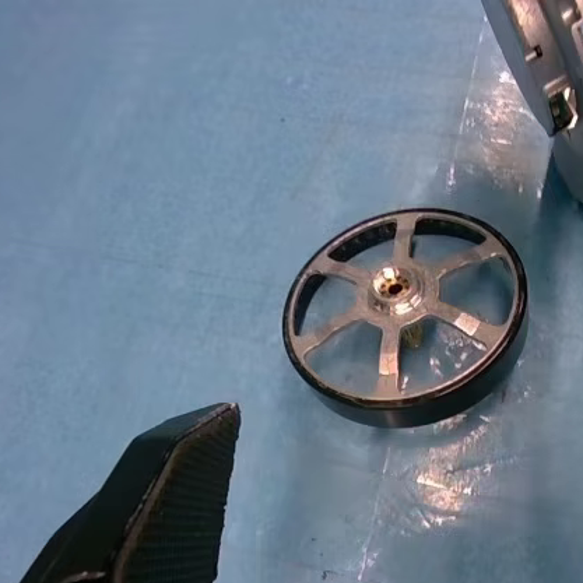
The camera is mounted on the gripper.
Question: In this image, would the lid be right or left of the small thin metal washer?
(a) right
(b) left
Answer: a

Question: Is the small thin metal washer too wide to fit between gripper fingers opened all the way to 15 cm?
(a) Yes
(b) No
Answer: b

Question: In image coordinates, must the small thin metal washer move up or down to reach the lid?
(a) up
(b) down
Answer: a

